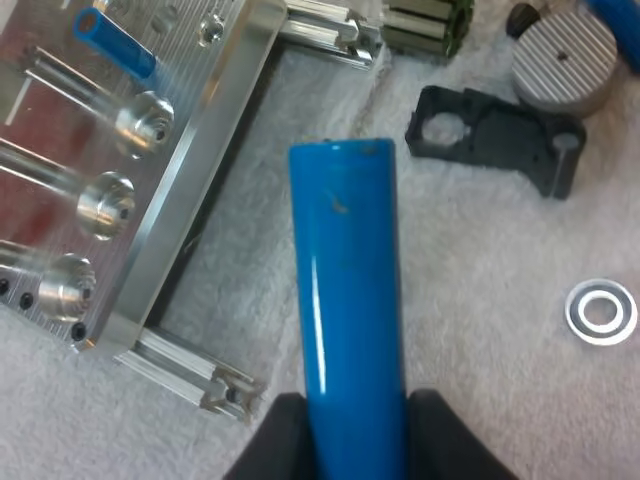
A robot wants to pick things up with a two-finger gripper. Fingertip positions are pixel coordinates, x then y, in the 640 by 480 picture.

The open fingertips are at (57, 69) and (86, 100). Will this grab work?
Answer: Yes

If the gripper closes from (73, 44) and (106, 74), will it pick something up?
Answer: No

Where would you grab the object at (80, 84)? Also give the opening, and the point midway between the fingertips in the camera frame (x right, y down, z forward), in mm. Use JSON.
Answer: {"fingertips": [[56, 121], [86, 46]], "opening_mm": 47, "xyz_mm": [-151, -97, 355]}

